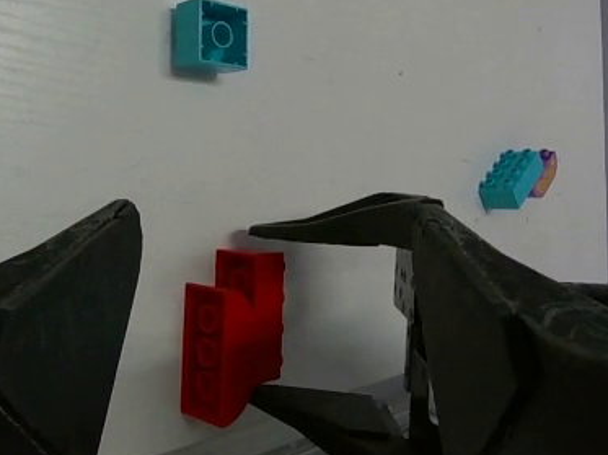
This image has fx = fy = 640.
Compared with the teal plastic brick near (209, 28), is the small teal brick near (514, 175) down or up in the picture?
down
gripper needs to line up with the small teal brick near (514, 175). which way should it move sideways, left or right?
right
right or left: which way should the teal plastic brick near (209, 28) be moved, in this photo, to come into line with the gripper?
right
